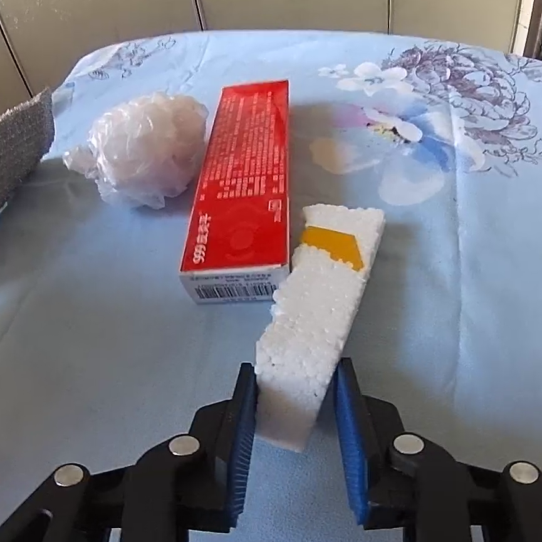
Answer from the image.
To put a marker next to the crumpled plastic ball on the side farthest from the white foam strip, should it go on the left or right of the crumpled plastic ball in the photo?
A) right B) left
B
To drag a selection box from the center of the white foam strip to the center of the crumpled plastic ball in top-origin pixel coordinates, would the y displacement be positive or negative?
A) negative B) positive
A
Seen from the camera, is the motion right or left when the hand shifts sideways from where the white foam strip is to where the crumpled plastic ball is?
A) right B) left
B
